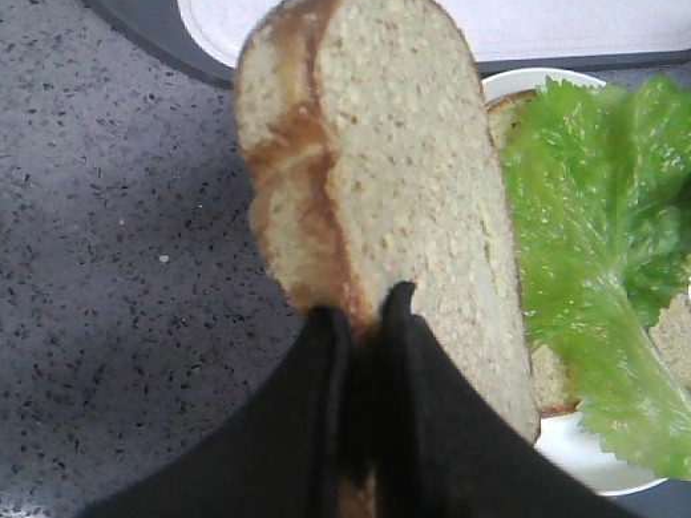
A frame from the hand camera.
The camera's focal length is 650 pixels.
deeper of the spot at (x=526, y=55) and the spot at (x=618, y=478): spot at (x=526, y=55)
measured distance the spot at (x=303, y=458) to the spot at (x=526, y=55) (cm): 28
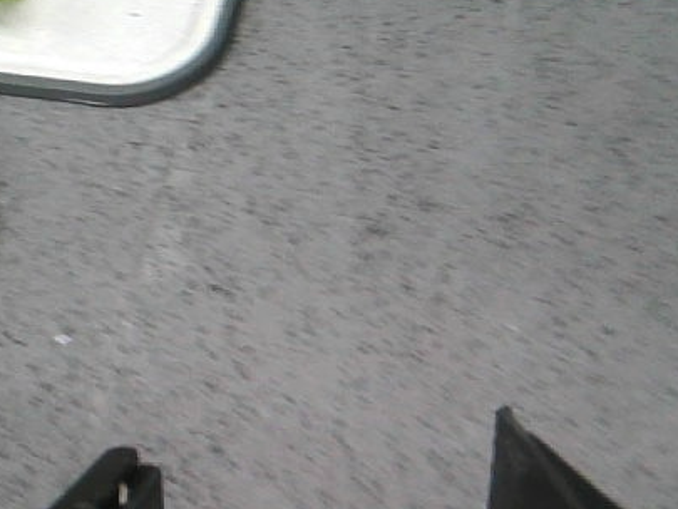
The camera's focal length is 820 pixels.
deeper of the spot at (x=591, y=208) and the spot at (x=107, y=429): spot at (x=591, y=208)
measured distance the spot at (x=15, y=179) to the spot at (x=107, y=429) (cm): 11
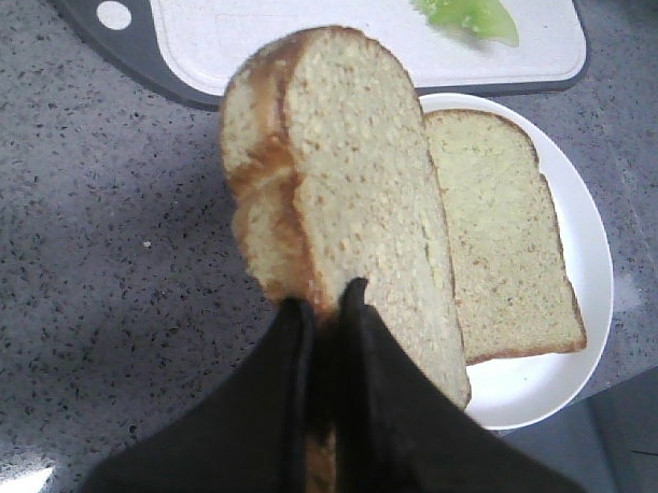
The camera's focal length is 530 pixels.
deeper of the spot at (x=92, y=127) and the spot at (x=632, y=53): spot at (x=632, y=53)
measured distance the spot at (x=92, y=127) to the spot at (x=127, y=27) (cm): 5
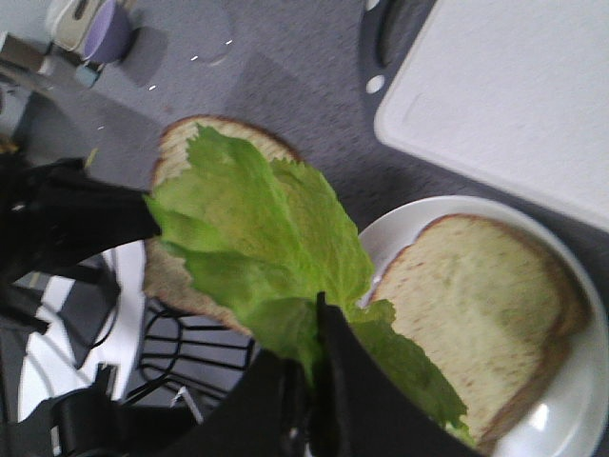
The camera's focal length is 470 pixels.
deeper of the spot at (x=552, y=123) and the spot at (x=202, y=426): spot at (x=552, y=123)
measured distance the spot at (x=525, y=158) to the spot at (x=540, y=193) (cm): 3
